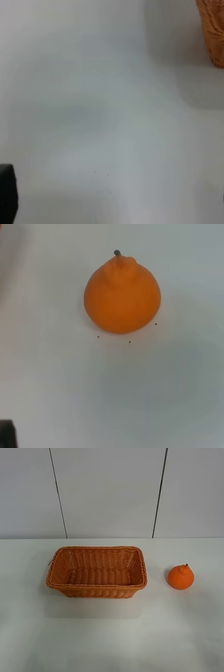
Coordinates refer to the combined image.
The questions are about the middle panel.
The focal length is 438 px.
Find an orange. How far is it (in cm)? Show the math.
Position in the image: (122, 295)
Edge pixels: (95, 324), (148, 270)
Apparent size = sqrt((148 - 95)**2 + (324 - 270)**2) = 76 px
True size ~ 8.1 cm
Distance from the camera = focal length * true size / apparent size = 438 * 8.1 / 76 = 46.7 cm
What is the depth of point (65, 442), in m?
0.407
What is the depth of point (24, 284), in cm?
55.4
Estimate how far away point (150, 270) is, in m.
0.560
